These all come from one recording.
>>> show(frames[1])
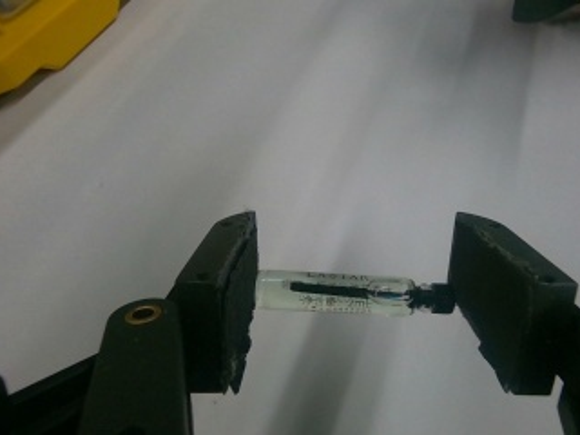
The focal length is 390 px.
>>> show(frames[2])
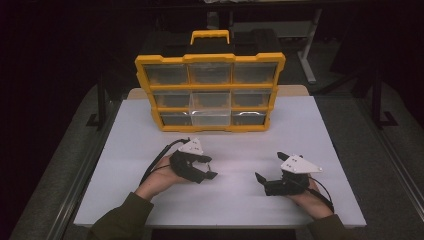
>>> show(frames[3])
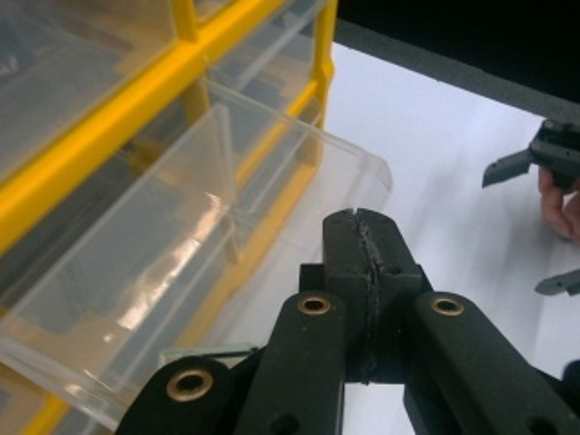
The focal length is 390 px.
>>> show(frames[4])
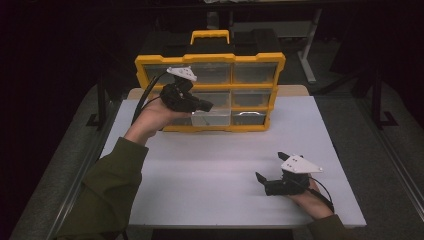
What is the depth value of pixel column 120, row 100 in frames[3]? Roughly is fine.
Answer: Around 5 inches.
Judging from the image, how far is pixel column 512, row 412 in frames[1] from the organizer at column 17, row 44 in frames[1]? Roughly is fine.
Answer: Looks like 10 inches.
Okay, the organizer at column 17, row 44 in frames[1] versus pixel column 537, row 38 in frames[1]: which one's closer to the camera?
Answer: The organizer at column 17, row 44 in frames[1] is closest.
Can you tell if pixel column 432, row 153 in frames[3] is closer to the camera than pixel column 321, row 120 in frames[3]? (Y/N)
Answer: N
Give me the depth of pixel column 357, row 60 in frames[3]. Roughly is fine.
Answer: It's roughly 20 inches from the lens.
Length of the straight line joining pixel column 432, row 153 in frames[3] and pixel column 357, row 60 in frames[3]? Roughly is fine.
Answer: Close to 7 inches.
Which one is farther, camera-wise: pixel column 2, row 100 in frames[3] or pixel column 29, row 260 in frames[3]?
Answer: Pixel column 29, row 260 in frames[3], by depth.
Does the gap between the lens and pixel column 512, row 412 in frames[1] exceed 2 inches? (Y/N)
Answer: Y
